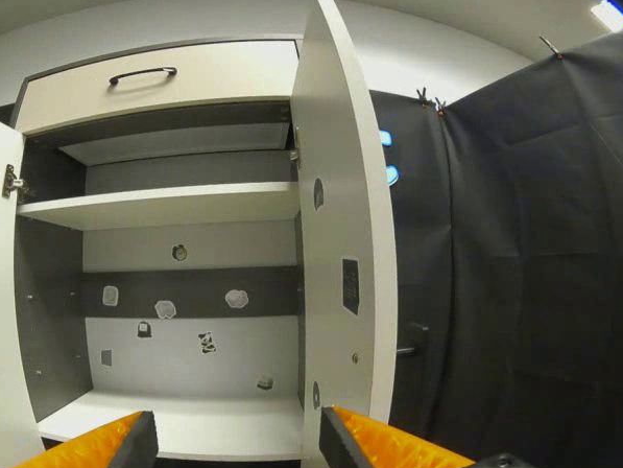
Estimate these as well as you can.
Depth comparison of the shoe cabinet near (168,78) and the spot at (168,316): the farther is the spot at (168,316).
Of the spot at (330,332) and the spot at (362,279), the camera is farther from the spot at (330,332).
Between the spot at (14,62) and the spot at (364,364), the one lying at greater depth is the spot at (14,62).
The nearer to the camera, of the spot at (139,381) and the spot at (264,44), is the spot at (264,44).
The 3D distance between the spot at (14,62) and the shoe cabinet near (168,78) comes to 1382 millimeters.
